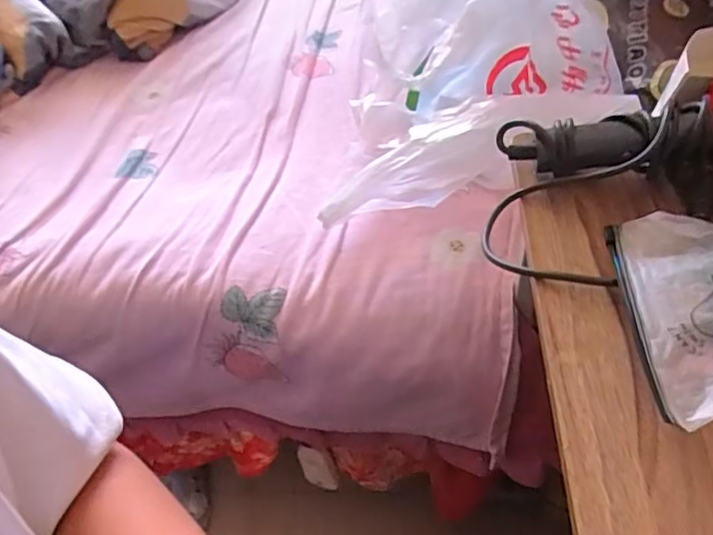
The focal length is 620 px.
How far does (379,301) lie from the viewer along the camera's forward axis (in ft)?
2.22

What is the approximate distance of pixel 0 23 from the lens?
3.377ft

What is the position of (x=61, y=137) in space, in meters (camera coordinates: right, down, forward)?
(-0.464, -0.204, 0.984)

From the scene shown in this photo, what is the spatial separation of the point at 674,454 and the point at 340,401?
43.4cm

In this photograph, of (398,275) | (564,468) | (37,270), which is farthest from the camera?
(37,270)

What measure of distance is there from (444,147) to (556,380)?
0.34m

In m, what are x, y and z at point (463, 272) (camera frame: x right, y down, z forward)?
(0.118, 0.006, 0.672)

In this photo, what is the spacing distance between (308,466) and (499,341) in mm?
421

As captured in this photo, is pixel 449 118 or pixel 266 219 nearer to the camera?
pixel 449 118

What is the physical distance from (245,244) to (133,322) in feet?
0.52

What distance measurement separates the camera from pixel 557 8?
79.5 cm

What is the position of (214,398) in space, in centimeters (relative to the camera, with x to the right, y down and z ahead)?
(-18.2, 16.9, 78.9)

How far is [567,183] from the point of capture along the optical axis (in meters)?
0.48

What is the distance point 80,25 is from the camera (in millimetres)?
1039

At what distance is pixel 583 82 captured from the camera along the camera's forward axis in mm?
785

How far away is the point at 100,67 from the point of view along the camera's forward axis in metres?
1.09

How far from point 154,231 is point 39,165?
0.963 ft

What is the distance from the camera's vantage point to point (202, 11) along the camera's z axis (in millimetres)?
1144

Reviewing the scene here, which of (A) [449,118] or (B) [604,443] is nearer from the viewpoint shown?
(B) [604,443]

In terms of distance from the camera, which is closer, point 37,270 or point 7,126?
point 37,270

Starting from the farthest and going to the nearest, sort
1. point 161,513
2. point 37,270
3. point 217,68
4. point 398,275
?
point 217,68 > point 37,270 > point 398,275 > point 161,513

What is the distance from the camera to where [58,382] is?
1.113 ft

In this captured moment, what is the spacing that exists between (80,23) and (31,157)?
25.2 centimetres
